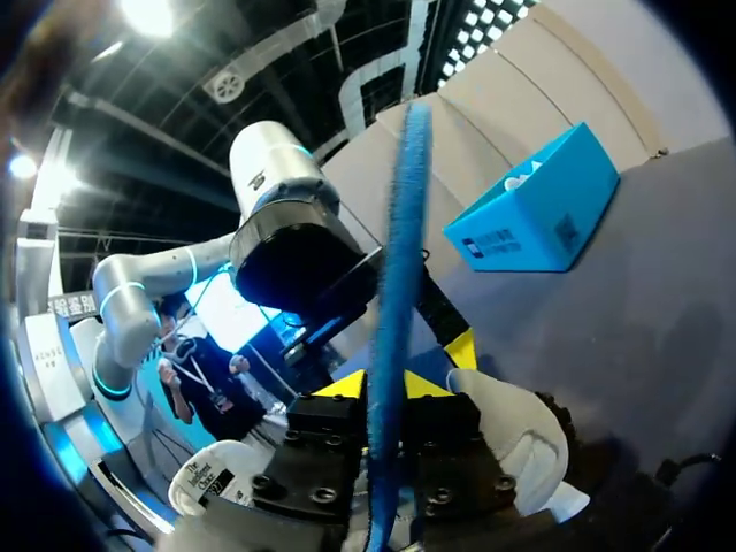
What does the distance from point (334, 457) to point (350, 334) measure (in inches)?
81.28

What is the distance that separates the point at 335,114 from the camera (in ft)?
14.906

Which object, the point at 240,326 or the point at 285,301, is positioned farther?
the point at 240,326

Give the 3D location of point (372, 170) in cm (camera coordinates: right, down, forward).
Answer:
(-9.8, -87.7, 175.2)

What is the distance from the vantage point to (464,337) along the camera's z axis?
0.442 feet

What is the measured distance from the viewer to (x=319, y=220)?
129 mm

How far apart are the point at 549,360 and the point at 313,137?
6156 millimetres

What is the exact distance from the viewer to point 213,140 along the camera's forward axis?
125.36 inches

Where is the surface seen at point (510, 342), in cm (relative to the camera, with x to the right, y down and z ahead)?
(16.0, 7.6, 27.4)

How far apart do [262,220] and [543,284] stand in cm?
36.3

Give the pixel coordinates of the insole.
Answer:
(397,288)

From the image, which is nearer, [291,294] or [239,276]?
[239,276]

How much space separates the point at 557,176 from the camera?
26.5cm

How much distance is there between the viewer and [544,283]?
1.010 feet

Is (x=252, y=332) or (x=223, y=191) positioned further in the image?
(x=223, y=191)

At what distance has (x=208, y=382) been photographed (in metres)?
0.958

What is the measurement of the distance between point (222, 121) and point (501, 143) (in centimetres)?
457.0

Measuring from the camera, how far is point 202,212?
4.395 m
